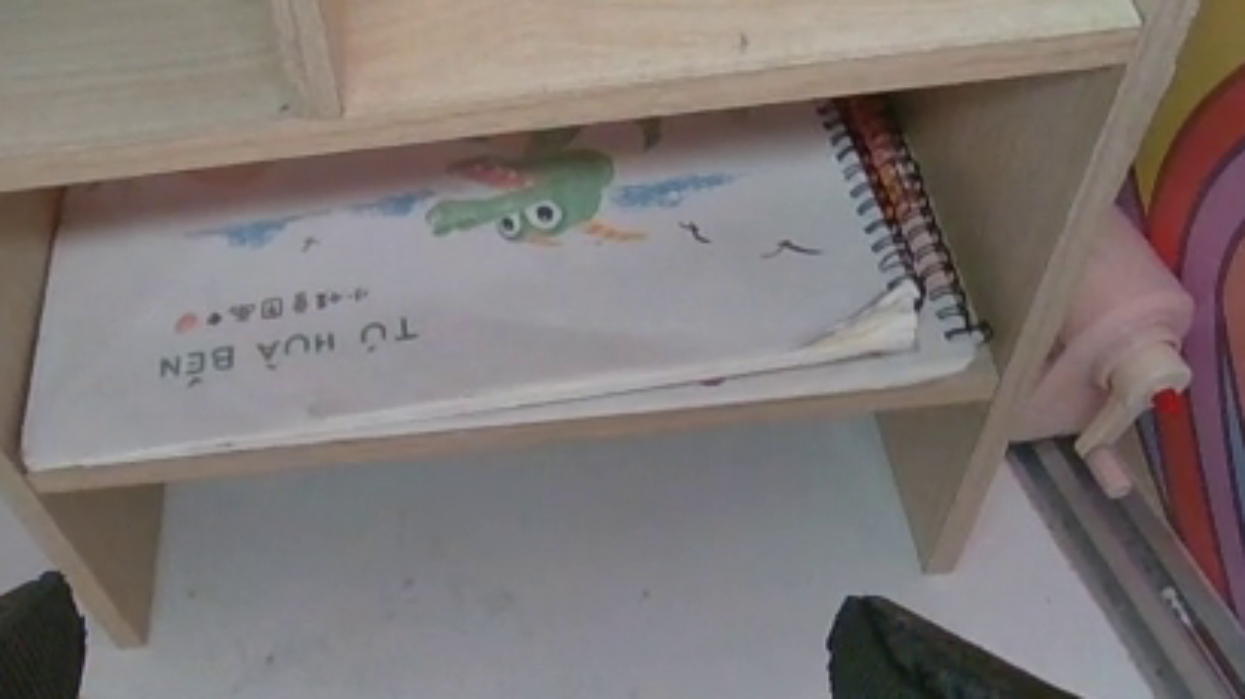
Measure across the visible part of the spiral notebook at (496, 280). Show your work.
Actual size ~ 29.6 cm
Edges: (43, 326), (937, 237)
Size in the image = sqrt((937 - 43)**2 + (326 - 237)**2) = 898 px
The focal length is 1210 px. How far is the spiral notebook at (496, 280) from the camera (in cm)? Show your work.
Depth = focal length * actual size / size in the image = 1210 * 29.6 / 898 = 39.9 cm
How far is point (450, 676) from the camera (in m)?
0.467
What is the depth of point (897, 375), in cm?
36.6
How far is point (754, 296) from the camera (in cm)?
37.4
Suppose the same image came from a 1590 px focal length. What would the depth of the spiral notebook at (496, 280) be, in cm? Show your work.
Depth = focal length * actual size / size in the image = 1590 * 29.6 / 898 = 52.4 cm
